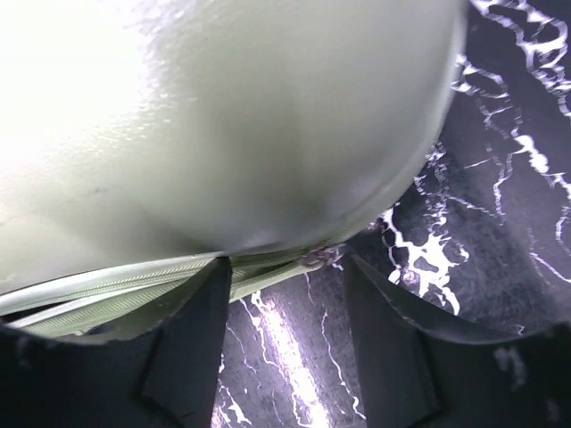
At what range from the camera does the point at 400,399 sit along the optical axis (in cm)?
7.1

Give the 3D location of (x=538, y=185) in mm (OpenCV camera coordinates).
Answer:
(167, -22, 231)

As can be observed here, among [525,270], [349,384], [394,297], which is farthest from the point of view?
[349,384]

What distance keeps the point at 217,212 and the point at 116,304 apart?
10.1 cm

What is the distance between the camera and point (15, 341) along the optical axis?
3.6 centimetres

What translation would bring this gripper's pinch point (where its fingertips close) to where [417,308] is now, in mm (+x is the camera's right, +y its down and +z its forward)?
(34, 4, -60)

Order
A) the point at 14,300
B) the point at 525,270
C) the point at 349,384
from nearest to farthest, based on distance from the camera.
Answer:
the point at 14,300 → the point at 525,270 → the point at 349,384

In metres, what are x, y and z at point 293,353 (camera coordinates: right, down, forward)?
(0.003, 0.108, 0.276)

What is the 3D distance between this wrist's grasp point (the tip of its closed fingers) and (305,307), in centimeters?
13.5

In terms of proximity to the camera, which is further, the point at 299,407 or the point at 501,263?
the point at 299,407

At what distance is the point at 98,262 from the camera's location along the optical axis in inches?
5.86

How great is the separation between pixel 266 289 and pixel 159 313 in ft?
0.660

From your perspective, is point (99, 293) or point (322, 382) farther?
point (322, 382)

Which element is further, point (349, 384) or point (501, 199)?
point (349, 384)

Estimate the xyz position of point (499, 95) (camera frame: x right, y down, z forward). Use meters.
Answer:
(0.144, -0.084, 0.237)

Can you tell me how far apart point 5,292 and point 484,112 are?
0.986ft

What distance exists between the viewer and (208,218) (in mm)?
125

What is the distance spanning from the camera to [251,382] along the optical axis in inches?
11.24

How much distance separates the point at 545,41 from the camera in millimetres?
229

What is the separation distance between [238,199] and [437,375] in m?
0.082

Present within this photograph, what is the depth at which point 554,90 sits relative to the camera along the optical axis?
0.749 feet

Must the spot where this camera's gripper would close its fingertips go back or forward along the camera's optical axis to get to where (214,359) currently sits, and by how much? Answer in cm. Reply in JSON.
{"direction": "back", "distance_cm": 3.5}

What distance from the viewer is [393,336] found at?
76 mm

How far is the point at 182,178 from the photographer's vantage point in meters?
0.106

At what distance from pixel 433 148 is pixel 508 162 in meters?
0.050

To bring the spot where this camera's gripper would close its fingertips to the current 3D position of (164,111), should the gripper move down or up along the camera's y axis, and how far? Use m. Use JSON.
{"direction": "up", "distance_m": 0.046}

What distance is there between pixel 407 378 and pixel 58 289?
0.550 ft
